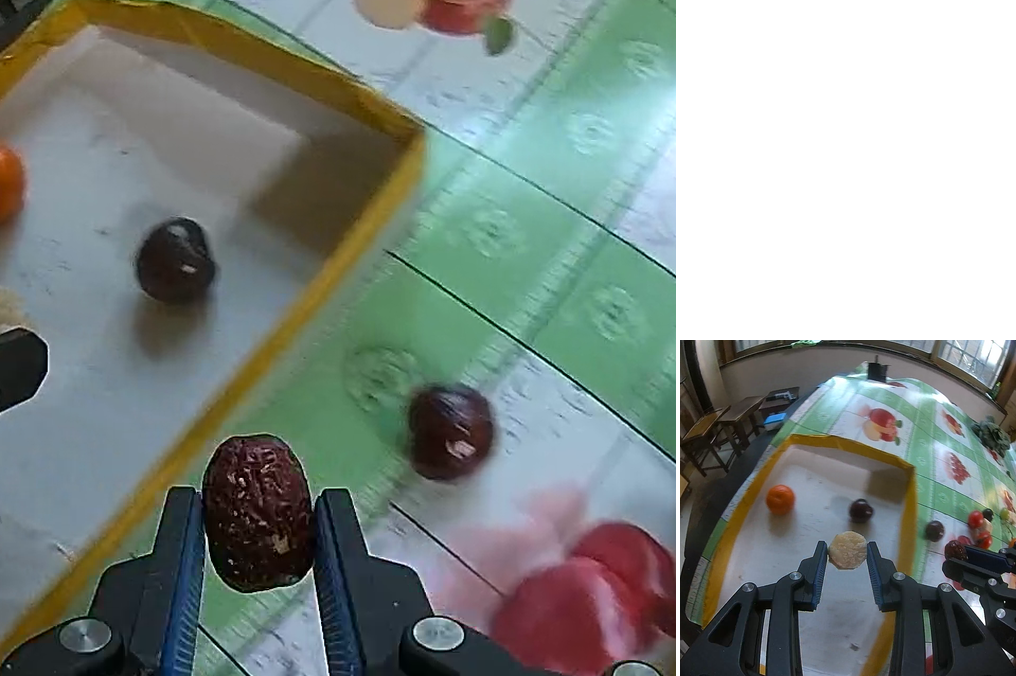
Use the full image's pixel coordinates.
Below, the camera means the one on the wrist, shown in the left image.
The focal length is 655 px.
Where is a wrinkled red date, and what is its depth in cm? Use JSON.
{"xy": [257, 512], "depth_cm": 11.1}
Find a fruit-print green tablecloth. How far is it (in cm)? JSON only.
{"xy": [609, 144], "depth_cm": 22.4}
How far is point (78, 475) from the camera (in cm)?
21.7
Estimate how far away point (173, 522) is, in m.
0.11
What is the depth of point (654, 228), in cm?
20.6
